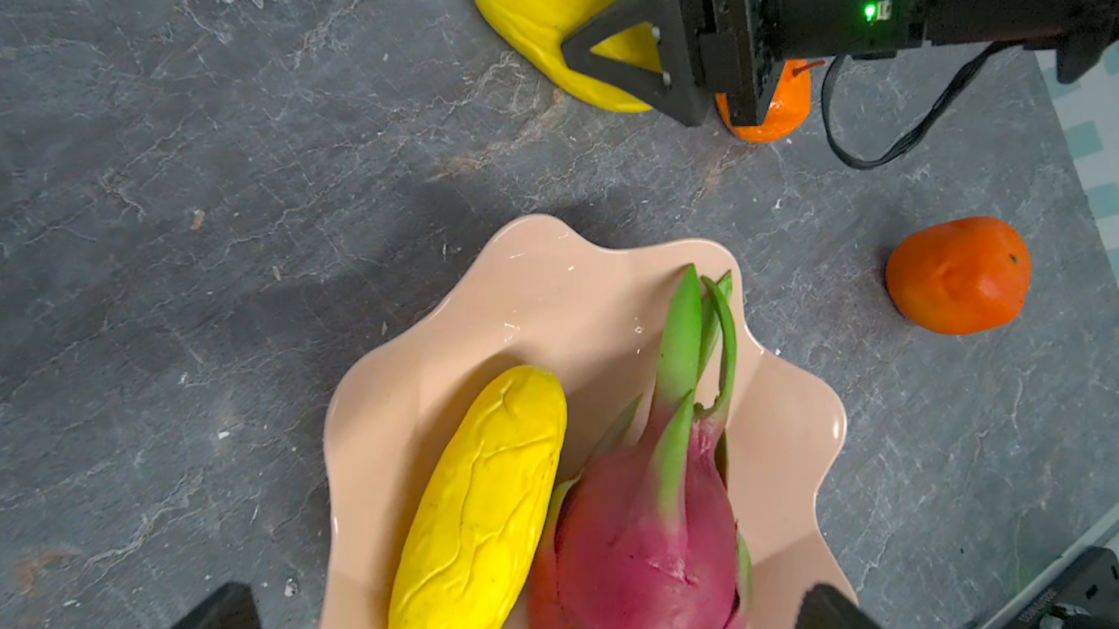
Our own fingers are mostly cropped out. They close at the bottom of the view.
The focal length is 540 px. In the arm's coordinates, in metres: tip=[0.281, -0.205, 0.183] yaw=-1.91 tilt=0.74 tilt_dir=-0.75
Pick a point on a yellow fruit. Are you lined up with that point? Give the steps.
Yellow fruit: at (473, 536)
Where the gripper would land, going straight down: (395, 511)
Gap right in the picture ≈ 0.026 m
Gap up in the picture ≈ -0.006 m
Picture right, in the arm's axes = (cos(yaw), sin(yaw)) = (cos(-1.91), sin(-1.91)) = (-0.333, -0.943)
Picture up, in the arm's axes = (-sin(yaw), cos(yaw)) = (0.943, -0.333)
Move = gap right × picture right + gap up × picture up = 0.026 × (-0.333, -0.943) + (-0.006) × (0.943, -0.333) = (-0.014, -0.023) m
New position = tip + move = (0.281, -0.205) + (-0.014, -0.023) = (0.267, -0.228) m
Length of the move = √((-0.014)² + (-0.023)²) = 0.027 m
Lined up (within 0.02 m)? 0.027 ≥ 0.02, so no
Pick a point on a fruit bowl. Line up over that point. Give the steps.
Fruit bowl: at (559, 304)
Where the gripper would land, going straight down: (395, 511)
Gap right in the picture ≈ 0.073 m
Gap up in the picture ≈ 0.086 m
Picture right, in the arm's axes = (cos(yaw), sin(yaw)) = (cos(-1.91), sin(-1.91)) = (-0.333, -0.943)
Picture up, in the arm's axes = (-sin(yaw), cos(yaw)) = (0.943, -0.333)
Move = gap right × picture right + gap up × picture up = 0.073 × (-0.333, -0.943) + 0.086 × (0.943, -0.333) = (0.057, -0.097) m
New position = tip + move = (0.281, -0.205) + (0.057, -0.097) = (0.338, -0.302) m
Length of the move = √(0.057² + (-0.097)²) = 0.113 m
Lined up already (within 0.02 m)? 0.113 ≥ 0.02, so no
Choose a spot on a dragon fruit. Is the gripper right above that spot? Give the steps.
Dragon fruit: at (640, 573)
Where the gripper would land, going straight down: (395, 511)
Gap right in the picture ≈ 0.084 m
Gap up in the picture ≈ -0.018 m
Picture right, in the arm's axes = (cos(yaw), sin(yaw)) = (cos(-1.91), sin(-1.91)) = (-0.333, -0.943)
Picture up, in the arm's axes = (-sin(yaw), cos(yaw)) = (0.943, -0.333)
Move = gap right × picture right + gap up × picture up = 0.084 × (-0.333, -0.943) + (-0.018) × (0.943, -0.333) = (-0.045, -0.073) m
New position = tip + move = (0.281, -0.205) + (-0.045, -0.073) = (0.236, -0.278) m
Length of the move = √((-0.045)² + (-0.073)²) = 0.086 m
Lined up (within 0.02 m)? 0.086 ≥ 0.02, so no
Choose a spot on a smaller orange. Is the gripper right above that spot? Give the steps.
Smaller orange: at (958, 271)
Where the gripper would land, going straight down: (395, 511)
Gap right in the picture ≈ 0.346 m
Gap up in the picture ≈ 0.123 m
Picture right, in the arm's axes = (cos(yaw), sin(yaw)) = (cos(-1.91), sin(-1.91)) = (-0.333, -0.943)
Picture up, in the arm's axes = (-sin(yaw), cos(yaw)) = (0.943, -0.333)
Move = gap right × picture right + gap up × picture up = 0.346 × (-0.333, -0.943) + 0.123 × (0.943, -0.333) = (0.001, -0.367) m
New position = tip + move = (0.281, -0.205) + (0.001, -0.367) = (0.282, -0.572) m
Length of the move = √(0.001² + (-0.367)²) = 0.367 m
Lined up (within 0.02 m)? 0.367 ≥ 0.02, so no
